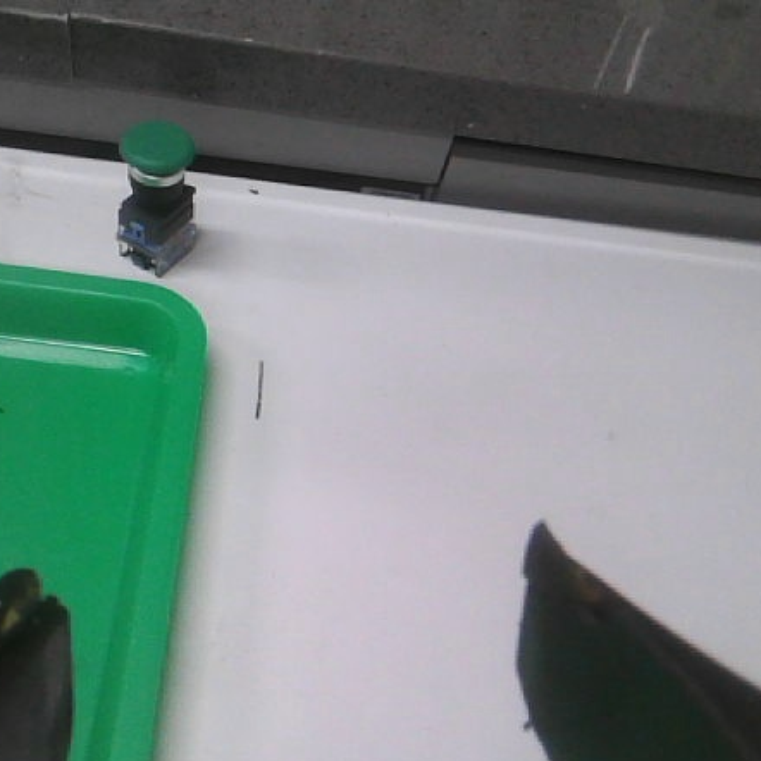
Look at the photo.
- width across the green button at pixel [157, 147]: 37mm
